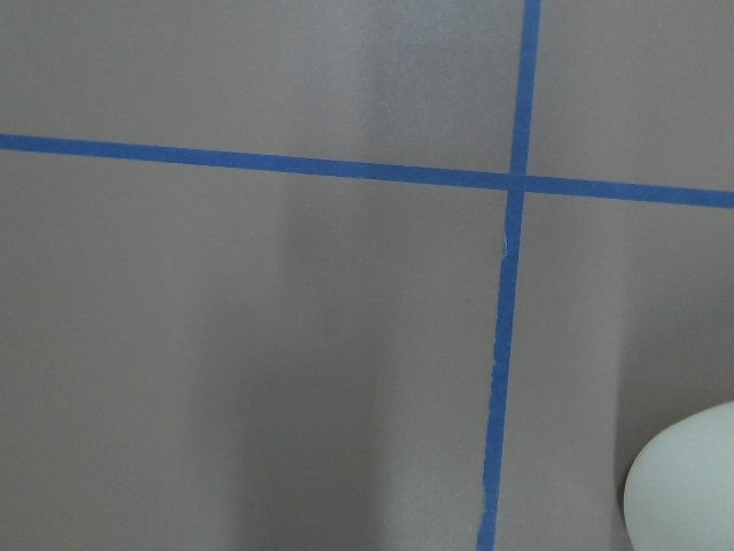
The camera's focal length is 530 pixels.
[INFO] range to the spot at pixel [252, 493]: 32.0 centimetres
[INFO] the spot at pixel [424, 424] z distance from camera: 31.7 centimetres
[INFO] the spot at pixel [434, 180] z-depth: 32.4 centimetres
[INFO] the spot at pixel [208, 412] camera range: 32.5 centimetres
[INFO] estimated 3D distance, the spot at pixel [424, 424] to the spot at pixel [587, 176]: 17.8 centimetres
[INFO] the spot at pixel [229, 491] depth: 32.1 centimetres
